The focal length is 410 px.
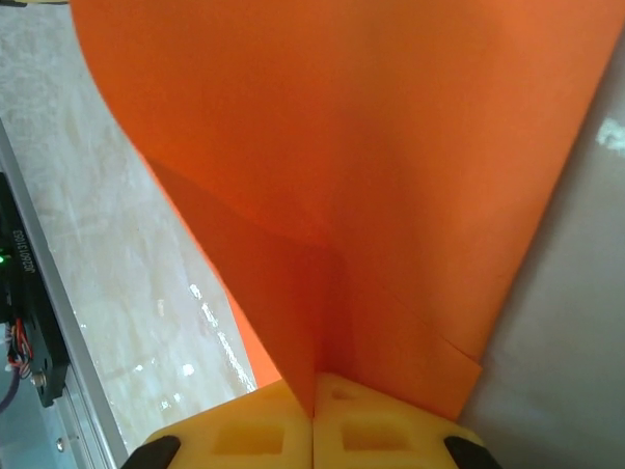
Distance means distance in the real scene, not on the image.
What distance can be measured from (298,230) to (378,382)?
3.4cm

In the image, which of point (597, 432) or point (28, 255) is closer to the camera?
point (597, 432)

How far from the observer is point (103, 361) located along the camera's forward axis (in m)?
0.211

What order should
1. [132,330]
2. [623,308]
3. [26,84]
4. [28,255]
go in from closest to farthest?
1. [623,308]
2. [132,330]
3. [26,84]
4. [28,255]

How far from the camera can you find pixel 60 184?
23.1 centimetres

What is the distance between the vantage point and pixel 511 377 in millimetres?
65

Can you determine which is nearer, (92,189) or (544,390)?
(544,390)

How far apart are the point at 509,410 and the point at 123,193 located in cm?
15.8

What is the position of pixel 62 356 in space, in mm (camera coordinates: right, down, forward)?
(-166, 81, 268)

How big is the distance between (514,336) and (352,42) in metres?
0.056

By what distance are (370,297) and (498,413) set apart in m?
0.029

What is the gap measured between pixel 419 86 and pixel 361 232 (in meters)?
0.028

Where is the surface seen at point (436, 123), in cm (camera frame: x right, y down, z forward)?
(2.0, -1.8, 6.7)

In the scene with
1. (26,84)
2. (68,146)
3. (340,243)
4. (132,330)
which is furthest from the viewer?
(26,84)

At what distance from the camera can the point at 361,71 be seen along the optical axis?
0.072 m

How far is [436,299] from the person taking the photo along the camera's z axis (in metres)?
0.072

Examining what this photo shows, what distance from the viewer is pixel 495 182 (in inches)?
2.47

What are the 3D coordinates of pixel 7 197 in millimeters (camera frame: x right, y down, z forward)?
(-238, -29, 316)

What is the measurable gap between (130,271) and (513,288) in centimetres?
15.4

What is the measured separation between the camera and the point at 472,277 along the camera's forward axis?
67 mm

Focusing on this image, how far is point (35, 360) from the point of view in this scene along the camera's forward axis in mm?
289

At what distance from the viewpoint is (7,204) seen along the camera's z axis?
309 mm

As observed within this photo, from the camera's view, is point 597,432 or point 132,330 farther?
point 132,330
